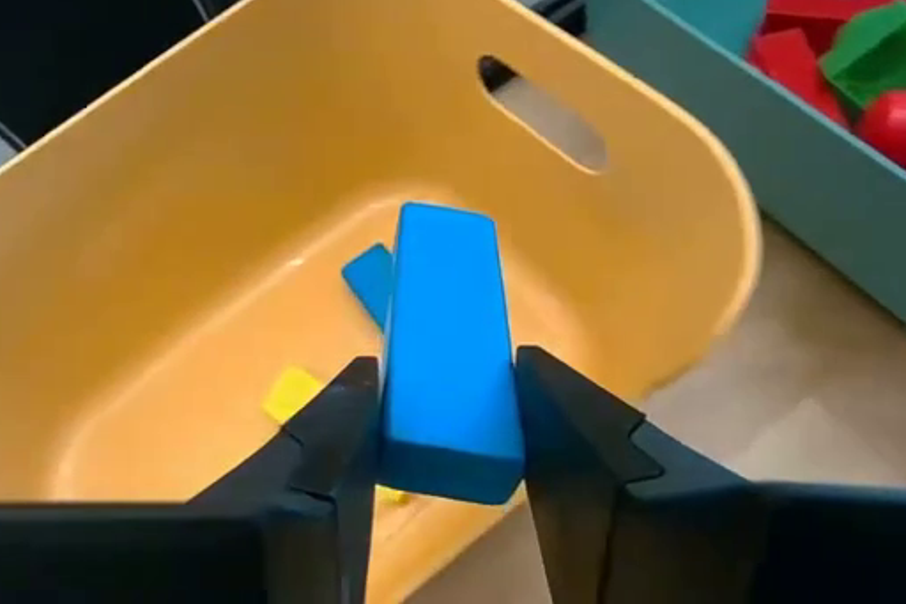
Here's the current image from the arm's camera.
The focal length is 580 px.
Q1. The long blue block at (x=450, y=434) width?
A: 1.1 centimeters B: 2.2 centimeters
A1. B

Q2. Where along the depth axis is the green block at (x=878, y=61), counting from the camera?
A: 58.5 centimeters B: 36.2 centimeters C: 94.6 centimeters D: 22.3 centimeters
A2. D

